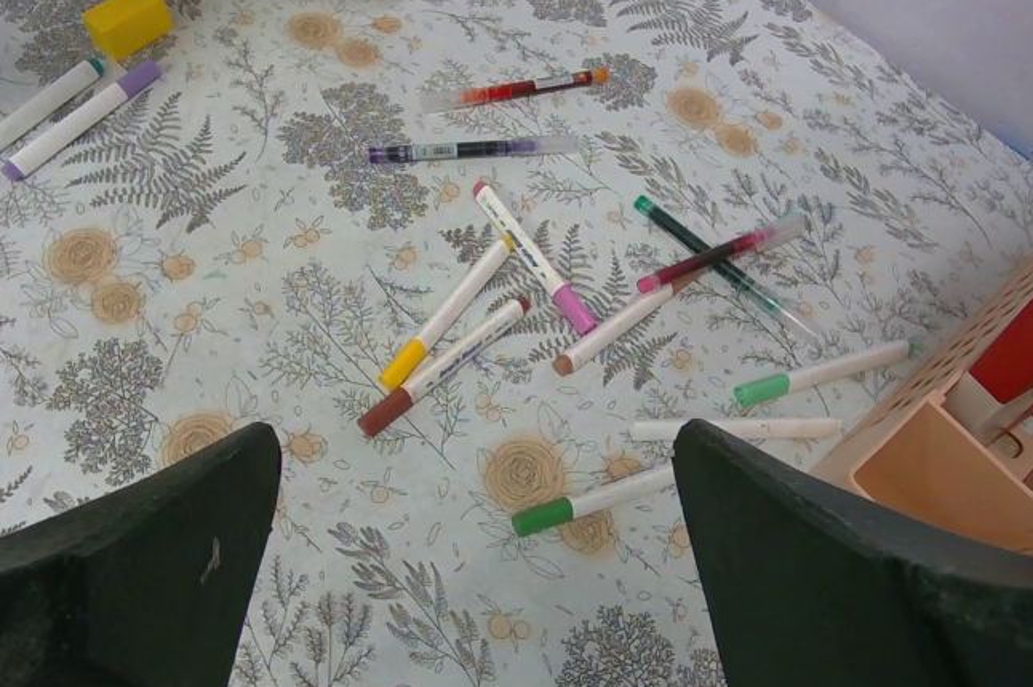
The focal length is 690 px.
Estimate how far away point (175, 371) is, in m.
0.381
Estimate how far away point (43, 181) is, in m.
0.430
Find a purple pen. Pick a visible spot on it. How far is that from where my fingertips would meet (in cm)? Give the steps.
Where the fingertips would meet: at (476, 436), depth ≈ 14.9 cm
Purple pen: at (61, 135), depth ≈ 43.6 cm
Forward = object depth − fingertip depth = 43.6 − 14.9 = 28.7 cm
Right of the fingertips ≈ -26.5 cm
Down from the fingertips ≈ -15.6 cm
Total distance = √(forward² + right² + down²) = √(28.7² + (-26.5)² + (-15.6)²) = 42.1 cm
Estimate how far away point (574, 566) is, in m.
0.353
